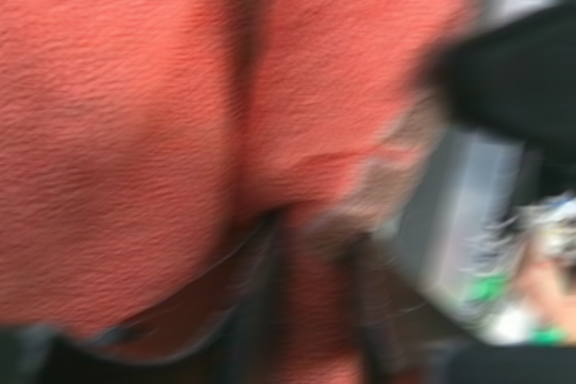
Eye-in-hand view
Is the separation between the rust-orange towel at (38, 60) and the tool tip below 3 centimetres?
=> Nope.
